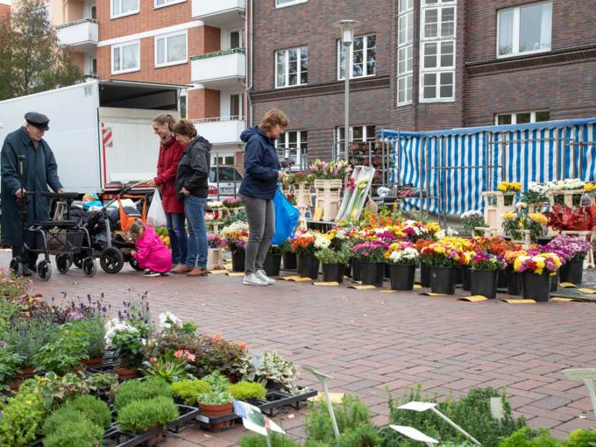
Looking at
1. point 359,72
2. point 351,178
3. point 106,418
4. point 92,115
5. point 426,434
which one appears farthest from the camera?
point 359,72

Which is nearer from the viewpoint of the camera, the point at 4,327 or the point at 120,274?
the point at 4,327

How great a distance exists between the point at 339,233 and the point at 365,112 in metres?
19.3

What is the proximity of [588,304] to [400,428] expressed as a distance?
6.61 meters

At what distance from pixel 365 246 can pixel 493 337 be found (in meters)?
3.60

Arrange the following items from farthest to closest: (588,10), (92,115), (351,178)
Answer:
1. (588,10)
2. (92,115)
3. (351,178)

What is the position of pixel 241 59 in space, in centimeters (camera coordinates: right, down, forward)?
(-259, -752, 3381)

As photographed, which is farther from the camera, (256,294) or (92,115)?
(92,115)

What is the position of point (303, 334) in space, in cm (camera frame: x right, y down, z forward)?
(5, 96, 640)

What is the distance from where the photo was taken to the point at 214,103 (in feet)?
121

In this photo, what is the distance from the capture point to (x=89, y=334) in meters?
4.65

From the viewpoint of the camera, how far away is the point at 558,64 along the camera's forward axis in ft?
77.9

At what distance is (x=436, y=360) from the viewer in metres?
5.44

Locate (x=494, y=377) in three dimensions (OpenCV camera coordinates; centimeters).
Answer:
(132, 103, 497)

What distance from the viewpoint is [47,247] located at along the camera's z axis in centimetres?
995

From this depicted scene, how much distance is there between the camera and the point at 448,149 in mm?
18208

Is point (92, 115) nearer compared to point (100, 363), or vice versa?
point (100, 363)

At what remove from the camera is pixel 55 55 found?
33696 mm

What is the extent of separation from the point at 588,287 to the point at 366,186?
17.6 feet

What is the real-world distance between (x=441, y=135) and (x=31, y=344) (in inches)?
578

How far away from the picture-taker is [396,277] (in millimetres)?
9456

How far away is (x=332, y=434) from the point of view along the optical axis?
3.16 metres

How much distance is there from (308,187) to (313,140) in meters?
15.1
